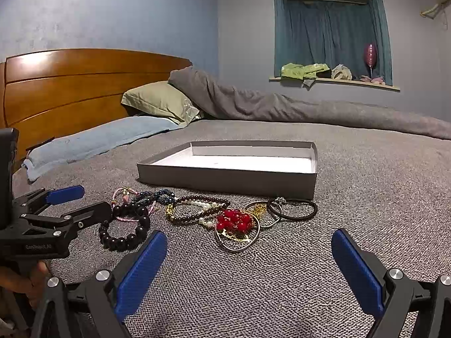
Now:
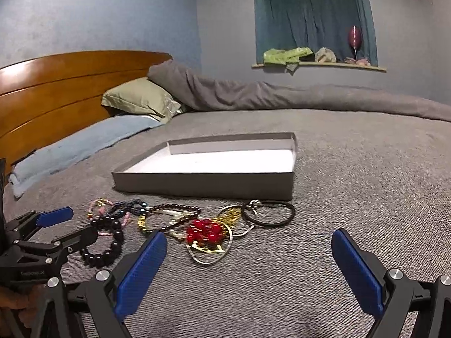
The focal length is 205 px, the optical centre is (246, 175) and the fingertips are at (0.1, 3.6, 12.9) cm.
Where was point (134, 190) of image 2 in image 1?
[159, 183]
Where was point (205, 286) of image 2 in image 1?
[233, 271]
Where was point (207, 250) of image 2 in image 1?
[235, 238]
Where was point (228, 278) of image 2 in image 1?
[255, 264]
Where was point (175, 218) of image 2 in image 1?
[204, 209]
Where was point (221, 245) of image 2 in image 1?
[249, 235]
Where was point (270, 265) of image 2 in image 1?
[295, 253]
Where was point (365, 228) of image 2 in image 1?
[379, 225]
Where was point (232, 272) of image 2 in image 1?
[259, 258]
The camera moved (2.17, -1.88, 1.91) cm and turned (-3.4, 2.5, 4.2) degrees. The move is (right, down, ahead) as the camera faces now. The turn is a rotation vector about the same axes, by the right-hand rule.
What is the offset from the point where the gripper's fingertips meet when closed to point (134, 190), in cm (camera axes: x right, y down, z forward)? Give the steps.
Match in image 1: (159, 183)
Lens distortion: too large to triangulate
Estimated depth ≈ 28.9 cm
Right of the camera ≈ -17.8 cm
Down from the camera ≈ 2.3 cm
Offset = (right, down, depth) − fingertips = (-17.8, 2.3, 28.9) − (0.1, 3.6, 12.9) = (-17.9, -1.3, 16.0) cm
Between the fingers? no
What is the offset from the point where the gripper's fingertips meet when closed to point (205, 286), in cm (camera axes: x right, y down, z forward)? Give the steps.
Match in image 1: (233, 271)
Lens distortion: too large to triangulate
Estimated depth ≈ 15.3 cm
Right of the camera ≈ -3.5 cm
Down from the camera ≈ 9.4 cm
Offset = (right, down, depth) − fingertips = (-3.5, 9.4, 15.3) − (0.1, 3.6, 12.9) = (-3.6, 5.8, 2.4) cm
Between the fingers? no
